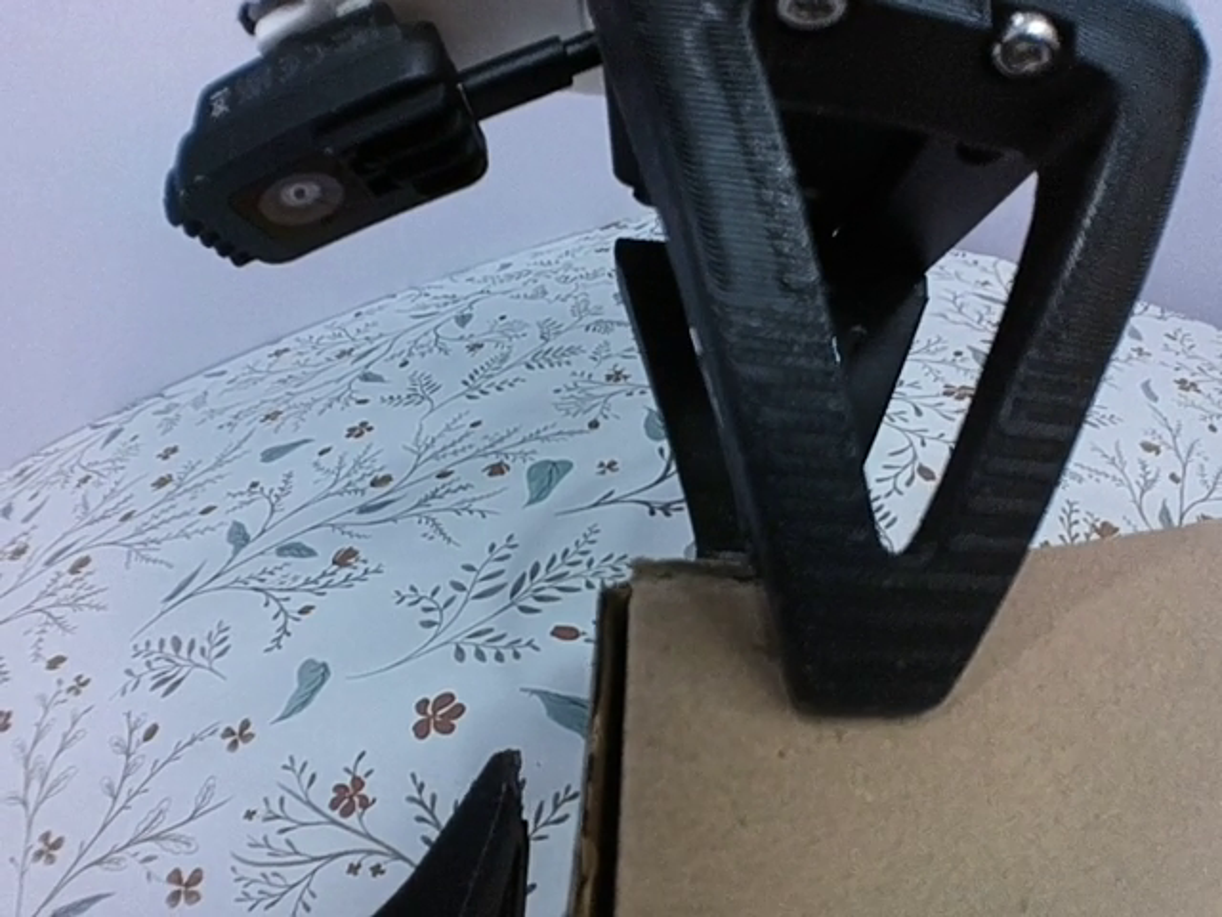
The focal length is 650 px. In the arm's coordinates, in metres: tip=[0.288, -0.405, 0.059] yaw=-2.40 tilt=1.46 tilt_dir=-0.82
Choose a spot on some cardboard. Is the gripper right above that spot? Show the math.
Cardboard: pixel (1058, 791)
Going straight down, the gripper lands at: (635, 903)
Gap right in the image ≈ 0.047 m
Gap up in the image ≈ -0.030 m (measured in the arm's xy plane; from this camera angle, the point appears above the landing spot)
Image right, in the arm's axes = (cos(yaw), sin(yaw)) = (cos(-2.40), sin(-2.40)) = (-0.737, -0.675)
Image up, in the arm's axes = (-sin(yaw), cos(yaw)) = (0.675, -0.737)
Move = gap right × image right + gap up × image up = 0.047 × (-0.737, -0.675) + (-0.030) × (0.675, -0.737) = (-0.055, -0.010) m
Goal = tip + move = (0.288, -0.405) + (-0.055, -0.010) = (0.233, -0.415) m
Distance to move = √((-0.055)² + (-0.010)²) = 0.056 m
Lined up (within 0.02 m)? 0.056 ≥ 0.02, so no
